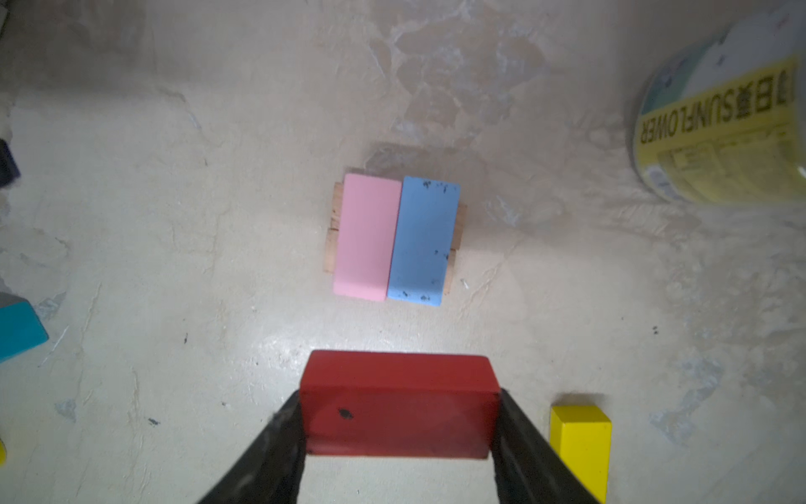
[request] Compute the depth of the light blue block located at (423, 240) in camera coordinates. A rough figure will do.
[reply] 0.15 meters
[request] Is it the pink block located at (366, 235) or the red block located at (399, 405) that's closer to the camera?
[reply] the red block
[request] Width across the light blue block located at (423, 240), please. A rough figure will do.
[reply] 0.03 meters
